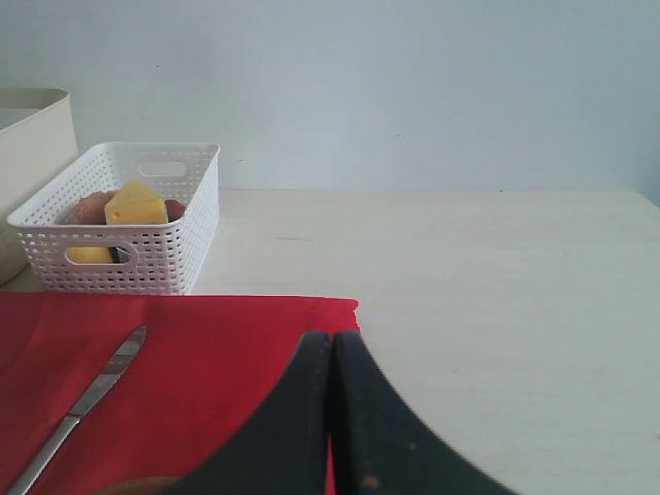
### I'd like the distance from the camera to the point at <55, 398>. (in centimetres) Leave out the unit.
36.4

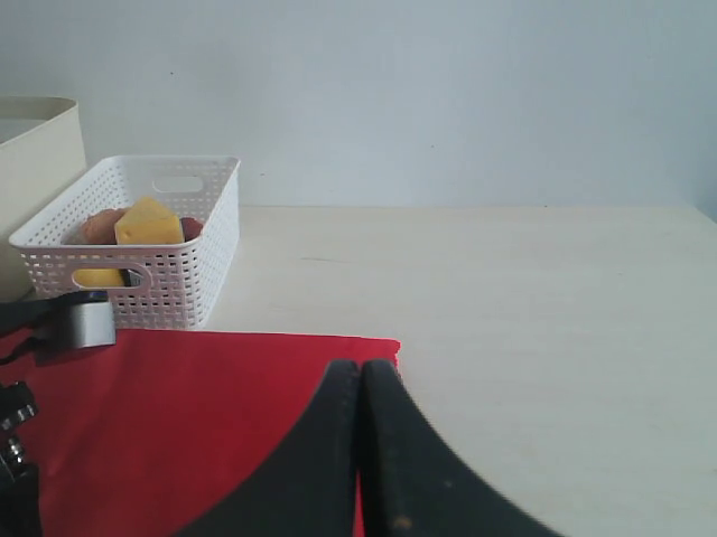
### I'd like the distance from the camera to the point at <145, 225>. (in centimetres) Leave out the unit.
46.5

